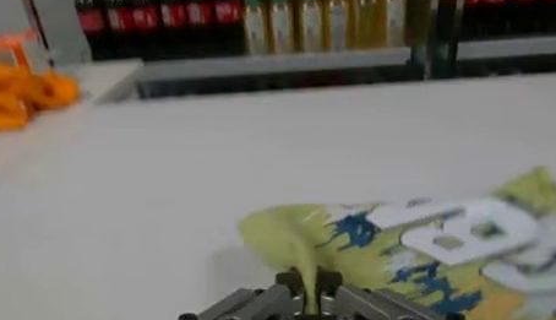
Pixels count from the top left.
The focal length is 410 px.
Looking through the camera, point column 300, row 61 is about 1081 mm away.
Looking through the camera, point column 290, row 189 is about 376 mm away.
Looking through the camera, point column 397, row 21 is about 1054 mm away.
